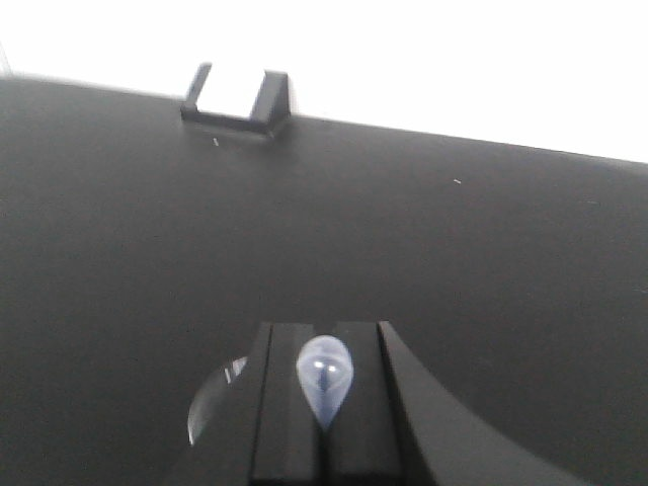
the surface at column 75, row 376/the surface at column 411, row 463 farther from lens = surface at column 75, row 376
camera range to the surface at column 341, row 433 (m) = 0.086
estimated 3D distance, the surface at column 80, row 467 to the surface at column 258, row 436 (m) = 0.323
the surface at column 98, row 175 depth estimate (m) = 0.635
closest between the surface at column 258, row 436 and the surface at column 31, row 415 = surface at column 258, row 436
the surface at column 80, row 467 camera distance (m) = 0.335
